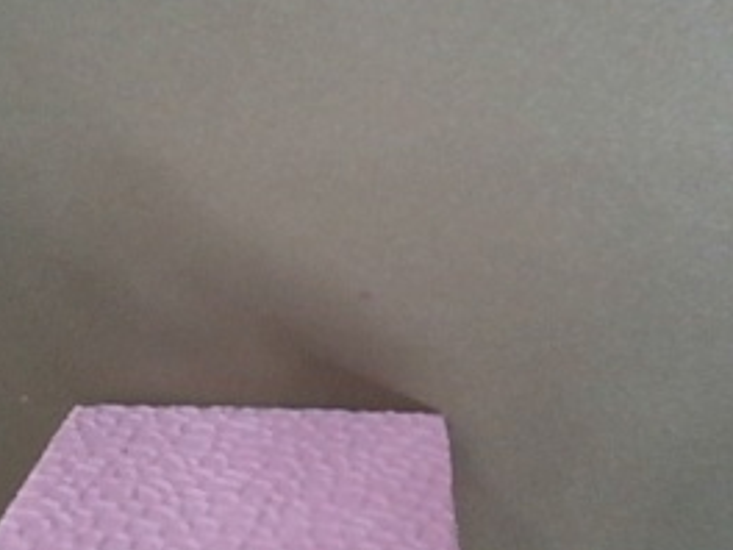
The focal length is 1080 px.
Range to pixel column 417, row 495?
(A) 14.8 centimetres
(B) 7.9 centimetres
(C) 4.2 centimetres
A
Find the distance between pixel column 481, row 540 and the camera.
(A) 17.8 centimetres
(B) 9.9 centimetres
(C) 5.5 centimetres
A
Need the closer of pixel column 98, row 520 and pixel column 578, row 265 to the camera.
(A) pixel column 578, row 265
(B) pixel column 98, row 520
B
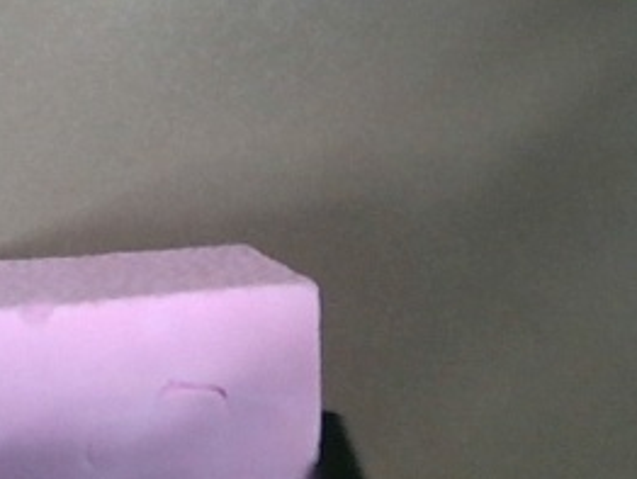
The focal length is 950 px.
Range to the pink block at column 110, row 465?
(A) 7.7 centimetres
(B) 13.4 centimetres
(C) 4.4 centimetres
B
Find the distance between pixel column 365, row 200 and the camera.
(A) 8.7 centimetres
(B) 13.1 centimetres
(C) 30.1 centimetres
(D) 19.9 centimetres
D
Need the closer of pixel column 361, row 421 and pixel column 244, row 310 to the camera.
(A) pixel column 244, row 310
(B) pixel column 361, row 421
A
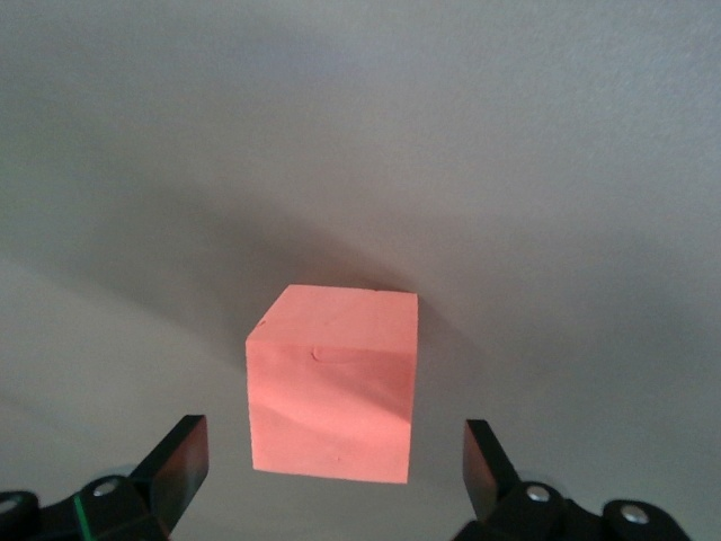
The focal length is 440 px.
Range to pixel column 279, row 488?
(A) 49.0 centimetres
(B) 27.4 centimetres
B
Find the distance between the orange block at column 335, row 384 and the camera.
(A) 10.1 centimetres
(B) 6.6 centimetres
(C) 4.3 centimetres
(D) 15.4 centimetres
D
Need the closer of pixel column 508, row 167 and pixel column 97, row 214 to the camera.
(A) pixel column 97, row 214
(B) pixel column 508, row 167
B
